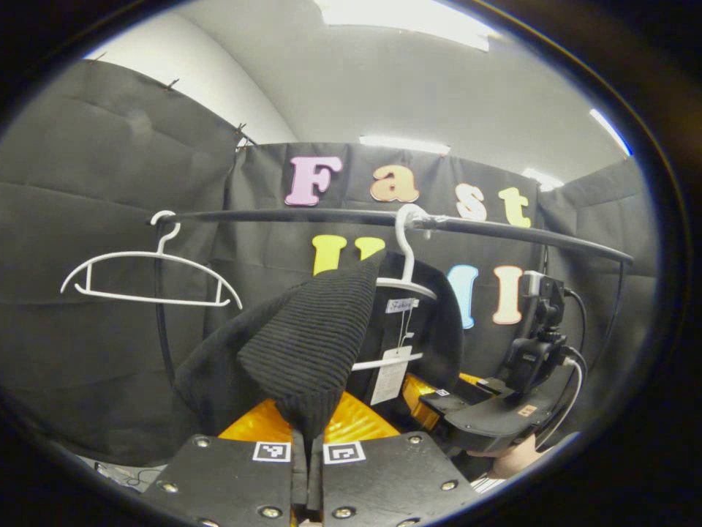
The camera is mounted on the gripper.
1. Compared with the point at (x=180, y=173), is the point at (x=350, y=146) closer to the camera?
no
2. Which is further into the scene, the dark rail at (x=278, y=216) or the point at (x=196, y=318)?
the point at (x=196, y=318)
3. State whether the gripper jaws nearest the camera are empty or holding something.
Holding black fabric
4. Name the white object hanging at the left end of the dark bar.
An empty clothes hanger
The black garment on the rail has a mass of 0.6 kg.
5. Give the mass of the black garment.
0.6 kg
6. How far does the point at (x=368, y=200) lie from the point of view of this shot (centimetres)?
110.9 centimetres
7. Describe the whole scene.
A gripper with orange fingers holds part of a black ribbed garment that hangs from a dark rail, while a second gripper device is held by a hand on the right. A white hanger hangs at the left, and colourful letters are fixed to the black curtain behind. The view is a round fisheye image with bright ceiling lights above.
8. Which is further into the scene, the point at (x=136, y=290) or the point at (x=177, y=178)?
the point at (x=177, y=178)
